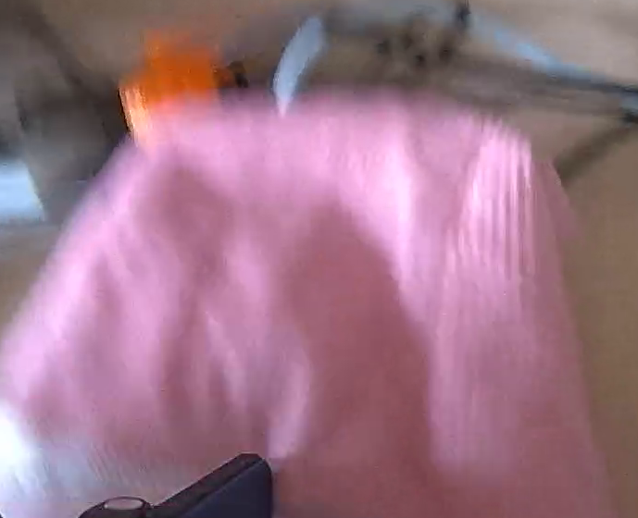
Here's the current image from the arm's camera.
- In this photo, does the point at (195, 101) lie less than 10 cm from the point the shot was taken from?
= no
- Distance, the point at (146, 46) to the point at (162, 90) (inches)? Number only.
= 2.2
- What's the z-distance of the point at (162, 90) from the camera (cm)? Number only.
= 30.4
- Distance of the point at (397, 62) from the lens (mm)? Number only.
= 298
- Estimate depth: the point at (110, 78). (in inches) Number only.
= 14.3
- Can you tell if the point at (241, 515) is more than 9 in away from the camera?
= no
